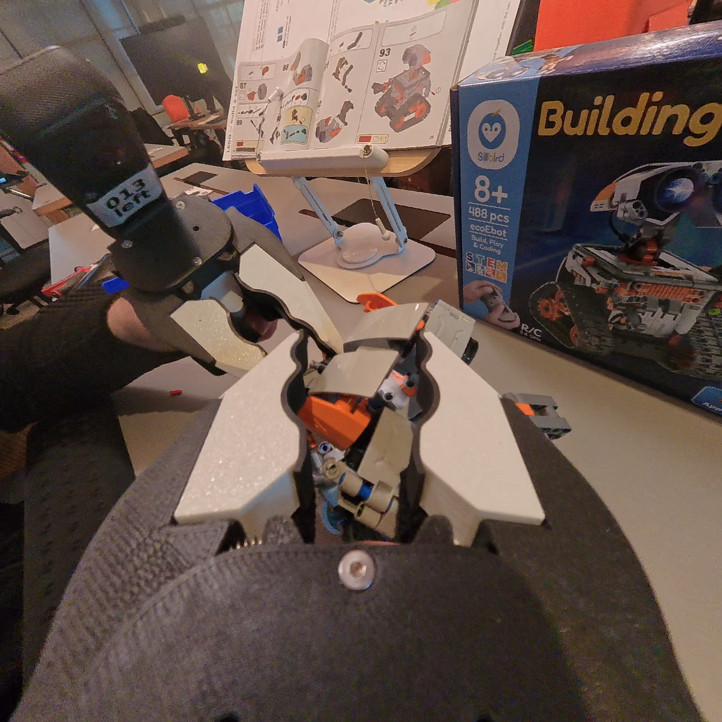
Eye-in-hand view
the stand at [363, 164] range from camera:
34.6 centimetres
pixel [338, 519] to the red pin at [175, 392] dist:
33.6 centimetres
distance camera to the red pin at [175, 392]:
40.6 centimetres
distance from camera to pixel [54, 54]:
11.2 centimetres
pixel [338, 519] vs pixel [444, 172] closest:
pixel [338, 519]
